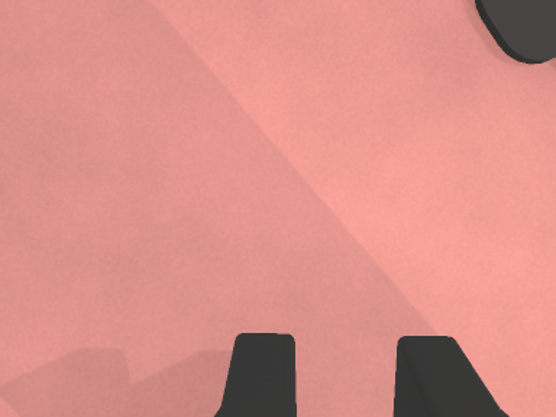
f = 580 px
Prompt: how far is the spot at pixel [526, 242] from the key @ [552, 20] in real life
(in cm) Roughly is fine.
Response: Approximately 5 cm

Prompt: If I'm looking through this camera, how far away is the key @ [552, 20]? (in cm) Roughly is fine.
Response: Approximately 13 cm

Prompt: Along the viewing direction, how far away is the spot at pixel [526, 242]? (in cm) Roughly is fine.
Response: Approximately 13 cm

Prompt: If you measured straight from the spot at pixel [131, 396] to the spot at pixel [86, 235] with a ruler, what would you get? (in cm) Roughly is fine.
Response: Approximately 4 cm

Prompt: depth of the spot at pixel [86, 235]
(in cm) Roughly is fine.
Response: Approximately 13 cm

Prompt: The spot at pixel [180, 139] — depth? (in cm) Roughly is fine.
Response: Approximately 13 cm

